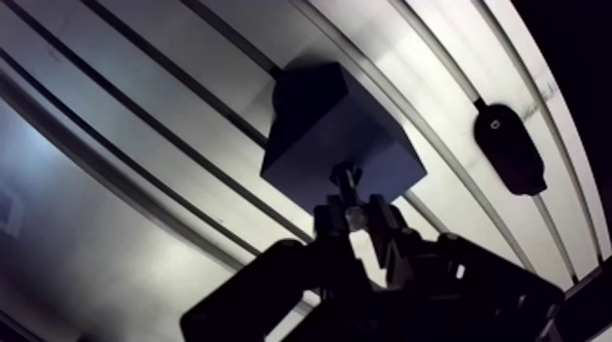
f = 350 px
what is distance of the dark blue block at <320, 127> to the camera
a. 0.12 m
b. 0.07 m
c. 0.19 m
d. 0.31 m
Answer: c. 0.19 m
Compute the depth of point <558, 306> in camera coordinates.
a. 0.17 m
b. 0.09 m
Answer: b. 0.09 m
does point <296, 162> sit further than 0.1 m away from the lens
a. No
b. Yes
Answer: b. Yes
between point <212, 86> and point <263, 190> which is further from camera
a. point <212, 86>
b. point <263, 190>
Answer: b. point <263, 190>
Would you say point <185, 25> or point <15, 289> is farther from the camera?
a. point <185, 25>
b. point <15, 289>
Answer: b. point <15, 289>
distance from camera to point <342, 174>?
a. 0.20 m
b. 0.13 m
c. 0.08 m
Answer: a. 0.20 m
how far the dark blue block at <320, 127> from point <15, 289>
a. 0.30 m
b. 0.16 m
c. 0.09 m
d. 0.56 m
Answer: d. 0.56 m
